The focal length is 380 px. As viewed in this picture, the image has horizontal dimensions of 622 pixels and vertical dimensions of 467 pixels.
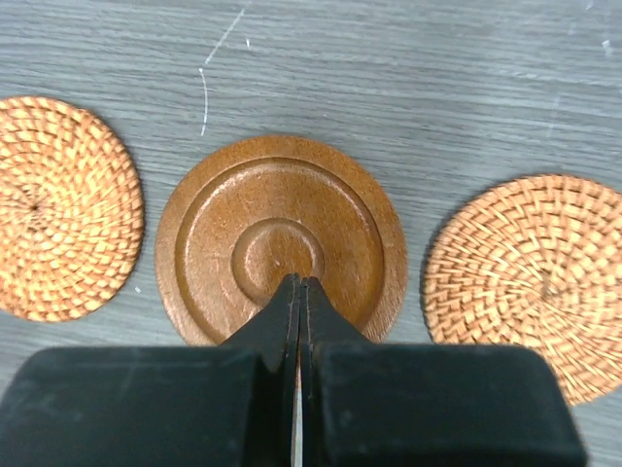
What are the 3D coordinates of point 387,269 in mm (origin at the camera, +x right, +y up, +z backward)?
(34, -13, -157)

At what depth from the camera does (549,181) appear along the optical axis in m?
0.152

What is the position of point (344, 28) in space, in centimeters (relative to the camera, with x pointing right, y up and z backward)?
(1.6, 8.7, -15.8)

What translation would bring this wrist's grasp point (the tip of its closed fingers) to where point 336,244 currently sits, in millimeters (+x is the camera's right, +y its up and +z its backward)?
(15, 15, -10)

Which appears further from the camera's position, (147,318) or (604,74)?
(147,318)

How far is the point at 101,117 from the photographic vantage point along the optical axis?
0.572 feet

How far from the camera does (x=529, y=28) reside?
0.151 meters

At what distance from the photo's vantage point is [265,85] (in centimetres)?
16.5

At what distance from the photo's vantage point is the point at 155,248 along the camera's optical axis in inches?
6.71

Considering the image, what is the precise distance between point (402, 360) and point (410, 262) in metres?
0.137

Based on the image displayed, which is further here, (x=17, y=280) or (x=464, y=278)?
(x=17, y=280)

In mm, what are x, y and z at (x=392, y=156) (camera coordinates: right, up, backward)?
(37, 35, -162)

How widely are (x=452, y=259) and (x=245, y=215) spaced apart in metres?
0.089

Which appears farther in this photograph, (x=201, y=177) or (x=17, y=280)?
(x=17, y=280)

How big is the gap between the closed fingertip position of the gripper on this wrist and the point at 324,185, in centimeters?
4.1

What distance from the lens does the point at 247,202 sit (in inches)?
6.38

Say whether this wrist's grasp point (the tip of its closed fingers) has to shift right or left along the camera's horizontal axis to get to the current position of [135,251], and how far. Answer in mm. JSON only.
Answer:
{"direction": "left", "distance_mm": 76}

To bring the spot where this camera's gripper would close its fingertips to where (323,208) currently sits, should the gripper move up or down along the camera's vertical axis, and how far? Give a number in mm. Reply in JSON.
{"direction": "up", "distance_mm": 30}

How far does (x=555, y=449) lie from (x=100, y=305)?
19.2cm

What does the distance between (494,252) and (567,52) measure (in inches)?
3.32

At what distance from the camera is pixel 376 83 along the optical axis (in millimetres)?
160

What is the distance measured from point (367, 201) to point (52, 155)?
0.145 metres

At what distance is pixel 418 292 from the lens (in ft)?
0.550

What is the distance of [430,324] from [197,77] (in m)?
0.148

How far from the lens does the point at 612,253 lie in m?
0.151
